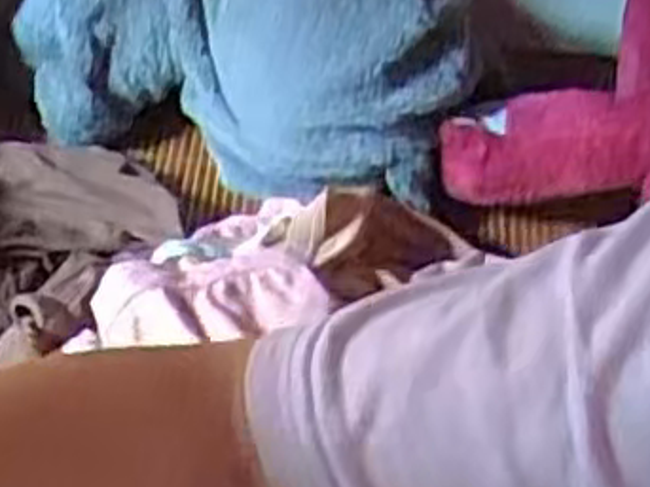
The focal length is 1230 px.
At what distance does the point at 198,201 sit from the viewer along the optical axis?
1.030 meters

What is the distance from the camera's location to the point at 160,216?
3.197 feet

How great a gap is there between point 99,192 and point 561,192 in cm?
35.9

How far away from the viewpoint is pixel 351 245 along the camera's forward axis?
870 mm

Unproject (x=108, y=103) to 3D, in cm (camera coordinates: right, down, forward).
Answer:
(-17.9, -11.6, 100.2)

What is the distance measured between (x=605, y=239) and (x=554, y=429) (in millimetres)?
48

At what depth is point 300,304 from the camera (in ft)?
2.529

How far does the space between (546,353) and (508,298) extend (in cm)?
2.0

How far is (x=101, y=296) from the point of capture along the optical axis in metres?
0.777

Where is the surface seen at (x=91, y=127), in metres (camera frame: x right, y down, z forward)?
(-0.194, -0.096, 1.007)

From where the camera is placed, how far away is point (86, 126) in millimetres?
1006

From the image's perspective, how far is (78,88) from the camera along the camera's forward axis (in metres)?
1.003

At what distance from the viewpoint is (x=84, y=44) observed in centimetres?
99.7

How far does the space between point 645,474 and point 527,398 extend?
3.0 cm

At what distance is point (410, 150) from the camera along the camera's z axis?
0.958m

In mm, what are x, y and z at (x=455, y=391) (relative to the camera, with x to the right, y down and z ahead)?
(31, 35, 298)

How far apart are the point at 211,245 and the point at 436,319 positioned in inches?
22.57

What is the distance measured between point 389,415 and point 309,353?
3.2 cm
